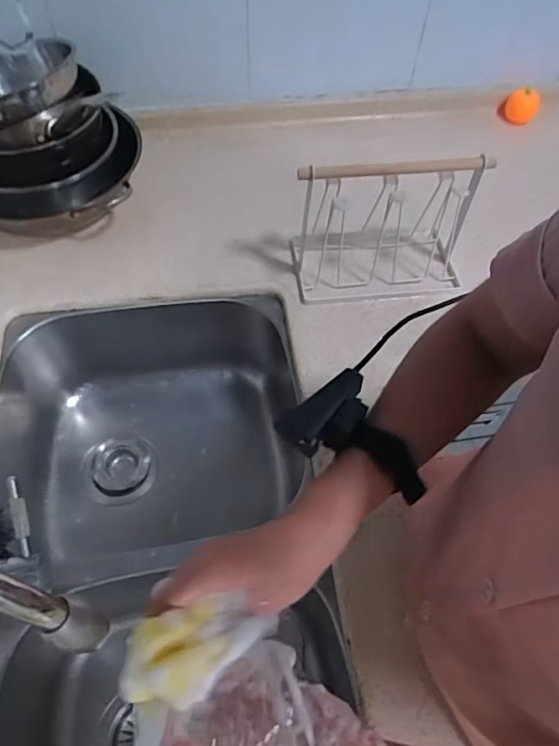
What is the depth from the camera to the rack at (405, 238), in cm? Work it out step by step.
Edge pixels: (296, 178), (495, 166)
Physical span parallel to the image plane ≈ 27.2 cm
Apparent span = √((495 - 296)² + (178 - 166)²) = 199 px
Focal length ≈ 520 px
Depth = focal length × physical span / apparent span = 520 × 27.2 / 199 = 71.1 cm
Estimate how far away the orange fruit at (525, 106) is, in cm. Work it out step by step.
Edge pixels: (523, 87), (523, 125)
Physical span parallel to the image plane ≈ 7.2 cm
Apparent span = 125 - 87 = 38 px
Depth = focal length × physical span / apparent span = 520 × 7.2 / 38 = 98.5 cm
